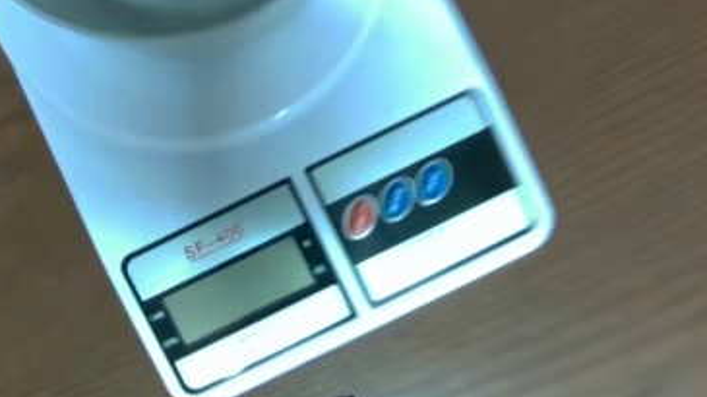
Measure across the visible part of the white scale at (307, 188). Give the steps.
Actual span ≈ 15.2 cm
Edge pixels: (76, 201), (462, 21)
Apparent span = √((462 − 76)² + (201 − 21)²) = 426 px
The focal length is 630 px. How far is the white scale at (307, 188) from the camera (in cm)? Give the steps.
Distance from the camera = focal length × actual span / apparent span = 630 × 15.2 / 426 = 22.5 cm
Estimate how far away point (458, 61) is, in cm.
22.5
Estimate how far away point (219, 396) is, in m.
0.226
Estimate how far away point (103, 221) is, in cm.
22.2
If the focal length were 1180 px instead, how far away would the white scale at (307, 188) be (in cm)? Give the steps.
Distance from the camera = focal length × actual span / apparent span = 1180 × 15.2 / 426 = 42.1 cm
